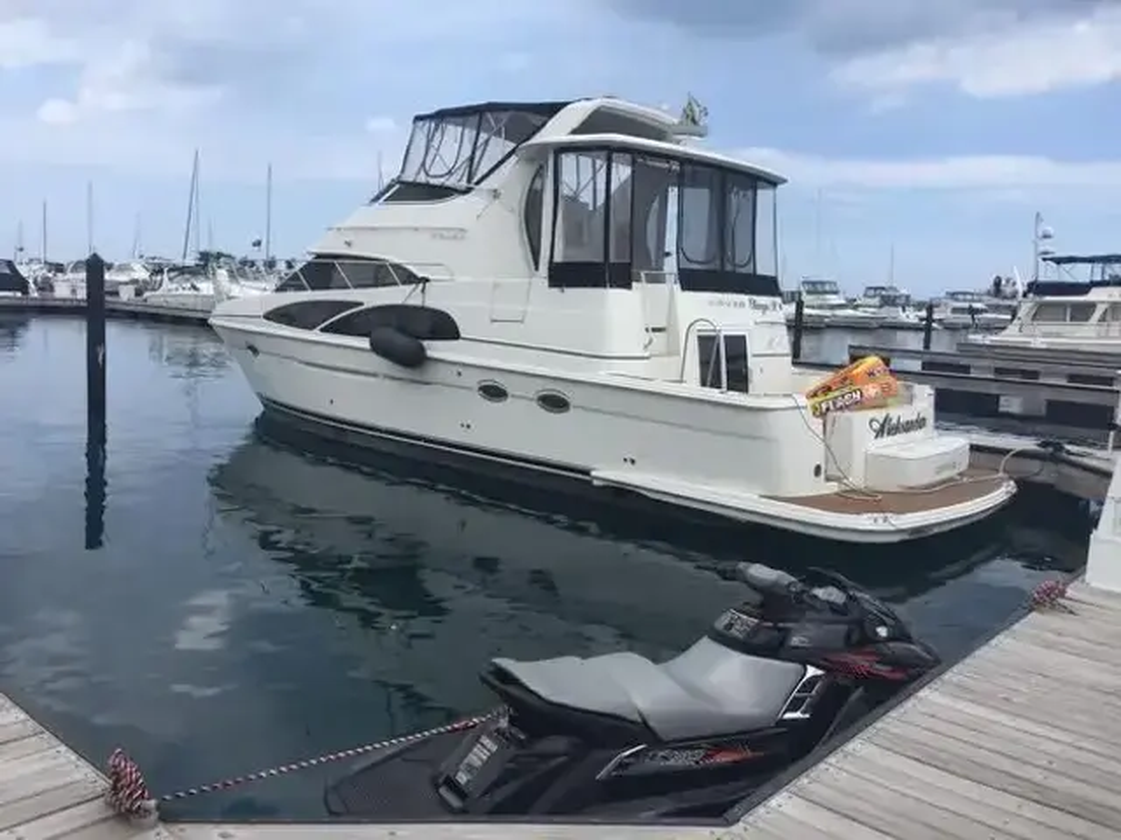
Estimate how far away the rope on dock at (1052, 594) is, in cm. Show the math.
Edges: (1034, 590), (1073, 611)
Actual size ~ 26.3 cm
Apparent size = sqrt((1073 - 1034)**2 + (611 - 590)**2) = 44 px
Focal length ~ 1050 px
Distance = focal length * actual size / apparent size = 1050 * 26.3 / 44 = 627.6 cm
